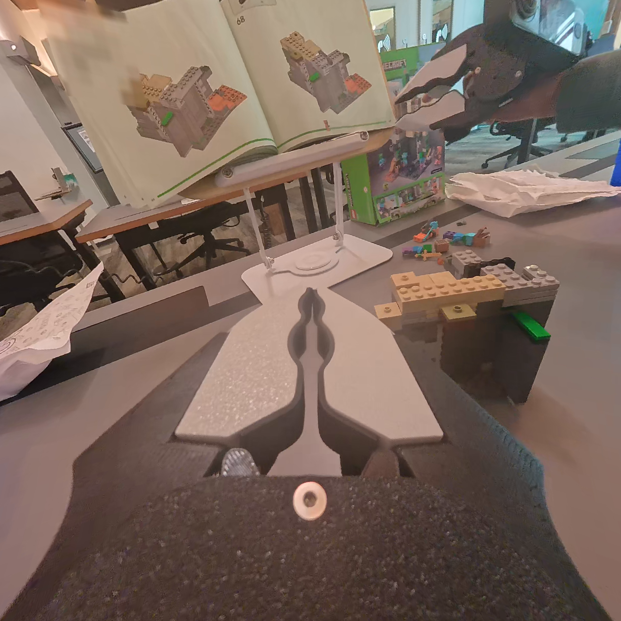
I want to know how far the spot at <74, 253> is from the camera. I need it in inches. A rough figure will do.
58 inches from the camera.
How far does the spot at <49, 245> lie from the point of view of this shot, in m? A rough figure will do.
Roughly 1.38 meters.
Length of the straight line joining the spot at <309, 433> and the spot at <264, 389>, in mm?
approx 170 millimeters
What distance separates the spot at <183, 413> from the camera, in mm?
It's 68 millimeters away.
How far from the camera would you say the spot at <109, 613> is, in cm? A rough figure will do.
Around 4 centimeters.
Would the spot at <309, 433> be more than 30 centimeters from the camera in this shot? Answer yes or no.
No
